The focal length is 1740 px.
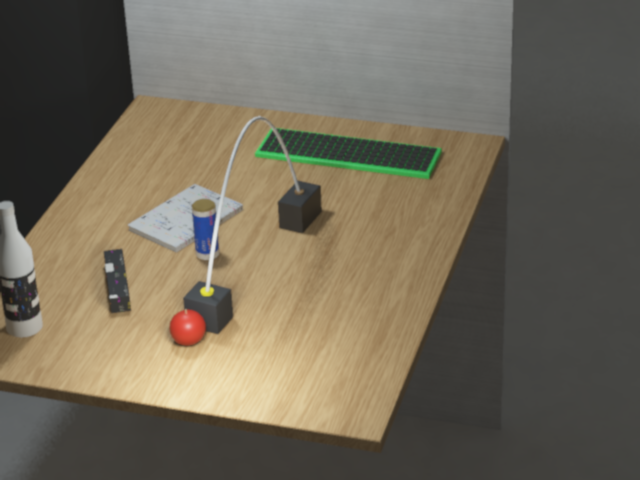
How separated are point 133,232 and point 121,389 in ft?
1.895

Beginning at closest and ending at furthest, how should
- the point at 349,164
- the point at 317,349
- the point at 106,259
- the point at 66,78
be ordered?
the point at 317,349 < the point at 106,259 < the point at 349,164 < the point at 66,78

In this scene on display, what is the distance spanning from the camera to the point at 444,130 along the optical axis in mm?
4289

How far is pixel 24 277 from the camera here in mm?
3549

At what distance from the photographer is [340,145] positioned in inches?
165.79

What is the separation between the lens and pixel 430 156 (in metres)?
4.152

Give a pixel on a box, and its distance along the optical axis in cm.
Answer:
(117, 281), 371.1 cm

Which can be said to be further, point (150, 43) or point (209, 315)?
point (150, 43)

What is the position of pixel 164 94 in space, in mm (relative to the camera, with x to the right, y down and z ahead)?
(-401, -375, 4476)

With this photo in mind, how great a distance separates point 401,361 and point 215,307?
39.8cm

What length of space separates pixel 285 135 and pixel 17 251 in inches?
37.49

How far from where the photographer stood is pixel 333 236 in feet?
12.809

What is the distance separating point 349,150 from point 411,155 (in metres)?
0.152

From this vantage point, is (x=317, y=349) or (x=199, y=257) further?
(x=199, y=257)

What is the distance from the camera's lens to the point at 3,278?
11.639 feet

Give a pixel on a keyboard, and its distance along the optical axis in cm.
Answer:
(351, 153), 417.8 cm

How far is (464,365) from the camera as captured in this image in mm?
4672

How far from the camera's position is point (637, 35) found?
22.057ft

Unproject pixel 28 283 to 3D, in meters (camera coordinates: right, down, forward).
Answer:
(-0.598, 0.089, 3.563)
